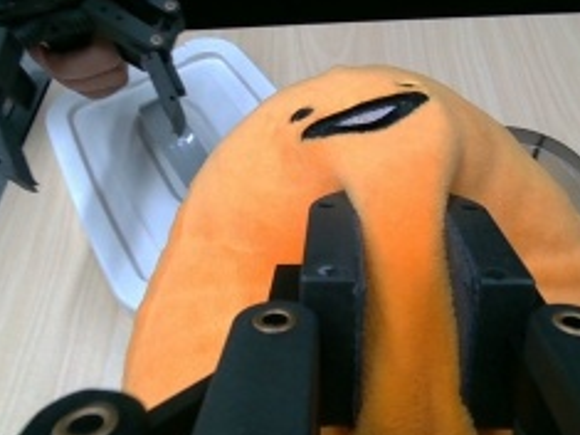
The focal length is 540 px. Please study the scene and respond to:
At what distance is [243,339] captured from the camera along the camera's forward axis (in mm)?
66

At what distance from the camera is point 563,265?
0.107m

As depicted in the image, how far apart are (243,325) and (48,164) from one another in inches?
15.72

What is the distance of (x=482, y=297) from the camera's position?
0.073 m

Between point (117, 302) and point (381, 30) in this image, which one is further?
point (381, 30)

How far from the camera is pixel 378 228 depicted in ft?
0.298

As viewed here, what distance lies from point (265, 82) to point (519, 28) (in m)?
0.237

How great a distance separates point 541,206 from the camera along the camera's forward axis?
11.5 cm

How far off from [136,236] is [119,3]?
0.146 meters

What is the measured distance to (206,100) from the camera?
0.441 metres

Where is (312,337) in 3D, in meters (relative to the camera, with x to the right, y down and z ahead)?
(0.003, 0.015, 0.067)

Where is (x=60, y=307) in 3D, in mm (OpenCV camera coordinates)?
(-142, 56, 351)

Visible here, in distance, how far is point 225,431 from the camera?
5.3cm

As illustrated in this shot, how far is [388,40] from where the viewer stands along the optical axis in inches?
18.54

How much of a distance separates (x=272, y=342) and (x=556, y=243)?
0.075 metres

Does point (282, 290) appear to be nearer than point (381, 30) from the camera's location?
Yes

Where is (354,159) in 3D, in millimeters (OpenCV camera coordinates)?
(12, -11, 99)

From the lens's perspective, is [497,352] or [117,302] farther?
[117,302]

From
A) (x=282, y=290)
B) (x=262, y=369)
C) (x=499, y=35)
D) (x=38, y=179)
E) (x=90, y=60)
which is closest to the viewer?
(x=262, y=369)

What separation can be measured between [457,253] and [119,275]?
0.972 feet

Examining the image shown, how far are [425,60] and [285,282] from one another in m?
0.409

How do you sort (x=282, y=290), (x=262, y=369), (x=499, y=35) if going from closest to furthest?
(x=262, y=369) → (x=282, y=290) → (x=499, y=35)

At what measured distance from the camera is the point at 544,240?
0.110 m
